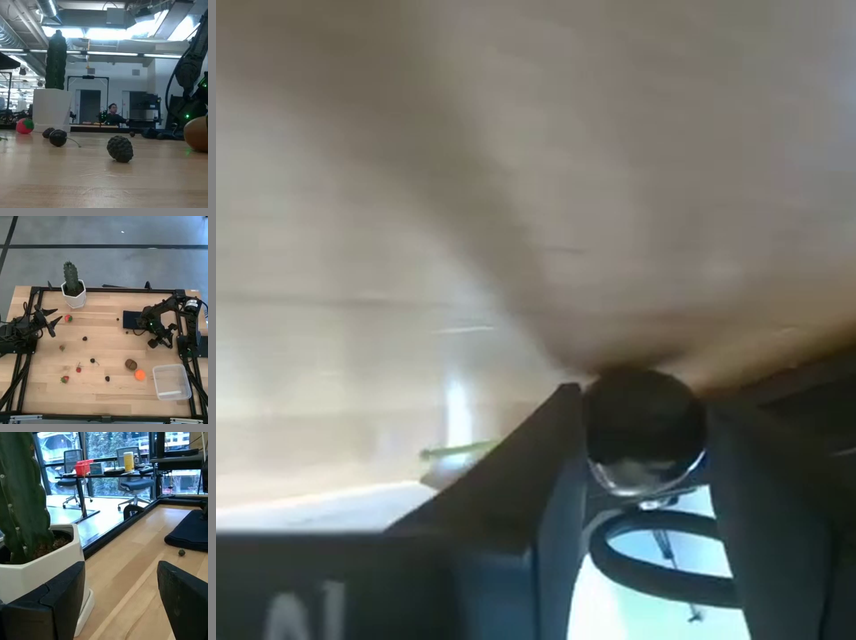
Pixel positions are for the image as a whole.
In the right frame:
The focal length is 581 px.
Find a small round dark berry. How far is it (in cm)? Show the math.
Pixel: (643, 432)
Endpoints: (645, 370), (645, 496)
Span in pixels = 496 - 370 = 126 px
Real span: about 2.5 cm
Depth = focal length * real span / span in pixels = 581 * 2.5 / 126 = 11.5 cm
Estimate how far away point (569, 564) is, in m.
0.083
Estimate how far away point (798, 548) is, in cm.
6.6
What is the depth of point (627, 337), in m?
0.094
